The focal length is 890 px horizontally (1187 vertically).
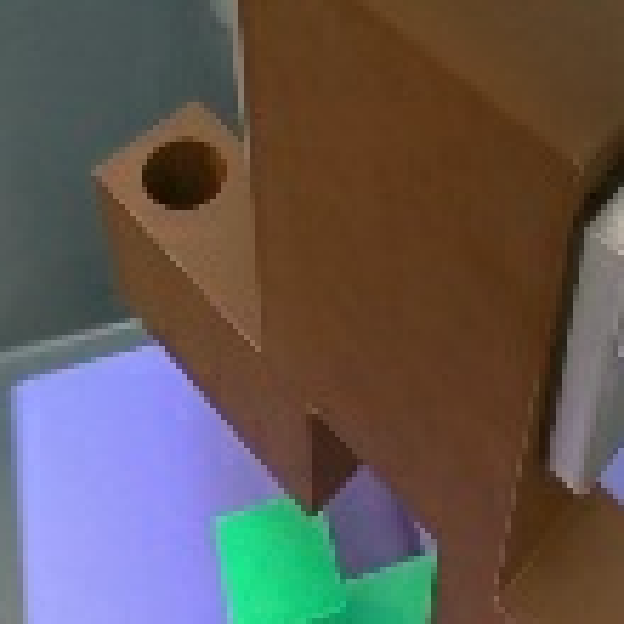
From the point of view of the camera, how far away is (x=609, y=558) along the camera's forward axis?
0.511ft

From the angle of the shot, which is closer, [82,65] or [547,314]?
[547,314]

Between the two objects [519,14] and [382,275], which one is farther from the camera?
[382,275]

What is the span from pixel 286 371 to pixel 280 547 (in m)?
0.07

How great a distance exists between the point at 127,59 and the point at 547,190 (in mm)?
301

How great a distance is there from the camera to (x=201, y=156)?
221mm

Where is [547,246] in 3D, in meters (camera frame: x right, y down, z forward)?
(0.029, -0.006, 0.109)

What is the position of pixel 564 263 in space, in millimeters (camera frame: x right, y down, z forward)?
(31, -4, 109)

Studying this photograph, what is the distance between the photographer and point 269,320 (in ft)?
0.57

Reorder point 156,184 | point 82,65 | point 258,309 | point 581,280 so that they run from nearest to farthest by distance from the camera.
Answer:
point 581,280, point 258,309, point 156,184, point 82,65

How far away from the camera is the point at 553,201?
106 millimetres

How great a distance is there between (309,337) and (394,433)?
0.02 metres

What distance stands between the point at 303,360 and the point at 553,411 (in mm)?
56

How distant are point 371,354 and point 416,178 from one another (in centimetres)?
3.3

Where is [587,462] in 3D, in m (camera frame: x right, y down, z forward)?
(0.040, 0.016, 0.126)

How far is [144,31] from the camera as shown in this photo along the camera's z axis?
0.38 metres

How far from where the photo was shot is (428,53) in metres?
0.11

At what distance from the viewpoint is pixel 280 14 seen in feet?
0.44

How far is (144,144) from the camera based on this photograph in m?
0.22

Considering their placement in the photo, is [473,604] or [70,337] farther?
[70,337]

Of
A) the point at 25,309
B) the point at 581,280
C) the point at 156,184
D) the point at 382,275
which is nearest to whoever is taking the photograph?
the point at 581,280

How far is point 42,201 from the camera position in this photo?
1.298ft

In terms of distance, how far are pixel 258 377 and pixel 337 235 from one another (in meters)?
0.05
